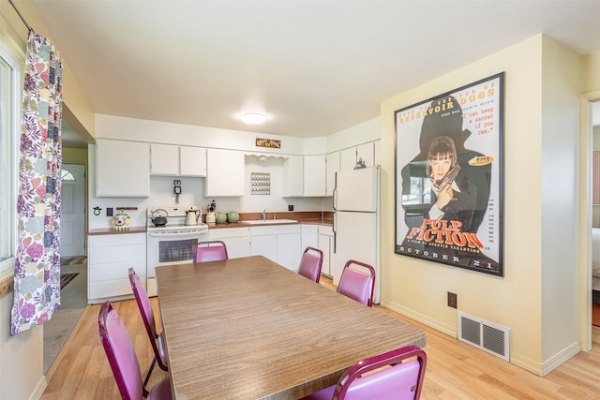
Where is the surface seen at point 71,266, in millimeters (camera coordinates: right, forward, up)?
(-4064, 5070, -1185)

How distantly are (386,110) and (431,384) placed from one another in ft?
8.60

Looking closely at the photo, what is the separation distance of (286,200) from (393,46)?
356 cm

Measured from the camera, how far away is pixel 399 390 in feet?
2.75

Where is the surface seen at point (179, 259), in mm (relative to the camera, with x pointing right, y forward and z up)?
(-1650, 3900, -809)

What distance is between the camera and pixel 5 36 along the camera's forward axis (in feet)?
4.63

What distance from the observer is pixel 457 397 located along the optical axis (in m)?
1.80

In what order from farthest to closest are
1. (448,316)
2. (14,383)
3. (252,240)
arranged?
(252,240)
(448,316)
(14,383)

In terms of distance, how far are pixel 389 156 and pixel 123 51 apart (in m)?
2.65

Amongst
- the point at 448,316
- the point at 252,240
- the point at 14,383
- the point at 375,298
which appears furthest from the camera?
the point at 252,240

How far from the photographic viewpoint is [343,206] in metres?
3.79

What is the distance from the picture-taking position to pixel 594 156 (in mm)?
4863

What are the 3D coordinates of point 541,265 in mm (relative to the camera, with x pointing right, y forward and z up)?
(1707, 2014, -464)

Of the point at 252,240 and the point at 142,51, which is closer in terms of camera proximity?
the point at 142,51

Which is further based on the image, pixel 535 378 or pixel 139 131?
pixel 139 131

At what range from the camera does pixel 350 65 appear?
7.88 feet

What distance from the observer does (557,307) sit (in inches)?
84.4

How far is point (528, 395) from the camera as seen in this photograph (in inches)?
71.1

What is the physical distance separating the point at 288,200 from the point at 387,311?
279 cm

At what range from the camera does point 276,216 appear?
206 inches

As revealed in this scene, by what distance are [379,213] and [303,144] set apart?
90.6 inches

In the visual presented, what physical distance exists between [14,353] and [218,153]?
129 inches

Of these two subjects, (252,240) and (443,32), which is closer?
(443,32)
